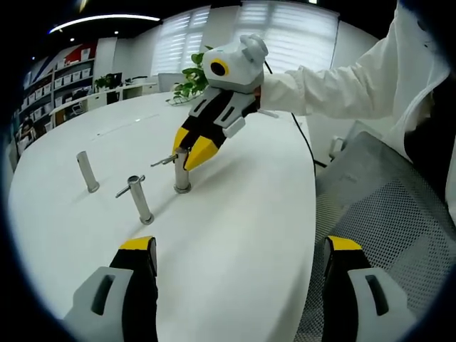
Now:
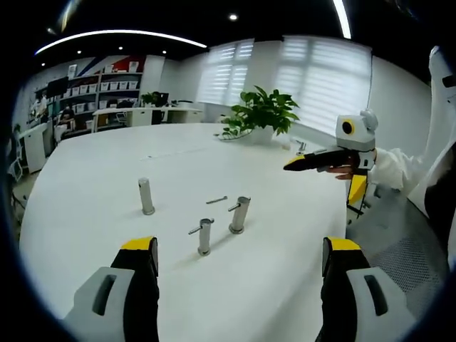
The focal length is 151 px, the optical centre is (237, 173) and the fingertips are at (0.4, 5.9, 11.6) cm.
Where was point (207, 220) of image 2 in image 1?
[135, 177]
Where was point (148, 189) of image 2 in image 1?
[87, 163]
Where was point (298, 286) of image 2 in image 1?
[270, 250]
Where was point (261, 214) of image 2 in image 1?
[211, 168]
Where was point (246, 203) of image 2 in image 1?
[186, 153]
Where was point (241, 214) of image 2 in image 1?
[181, 166]
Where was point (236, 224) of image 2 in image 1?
[180, 181]
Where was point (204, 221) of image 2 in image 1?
[131, 179]
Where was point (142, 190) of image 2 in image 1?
[82, 165]
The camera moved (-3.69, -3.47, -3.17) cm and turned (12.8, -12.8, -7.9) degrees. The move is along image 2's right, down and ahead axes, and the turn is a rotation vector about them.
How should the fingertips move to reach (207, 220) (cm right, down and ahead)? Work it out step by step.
Match in image 1: (135, 177)
Lens distortion: too large to triangulate
Estimated depth ≈ 17.3 cm
Right of the camera ≈ -3.6 cm
Down from the camera ≈ 5.6 cm
Offset = (right, down, depth) − fingertips = (-3.6, 5.6, 17.3) − (0.4, 5.9, 11.6) = (-4.0, -0.3, 5.7) cm
Would the fingertips close on that exact spot? no
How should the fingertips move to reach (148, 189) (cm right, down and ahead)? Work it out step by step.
Match in image 1: (87, 163)
Lens distortion: too large to triangulate
Estimated depth ≈ 22.0 cm
Right of the camera ≈ -14.9 cm
Down from the camera ≈ 2.7 cm
Offset = (right, down, depth) − fingertips = (-14.9, 2.7, 22.0) − (0.4, 5.9, 11.6) = (-15.3, -3.2, 10.4) cm
Would the fingertips close on that exact spot? no
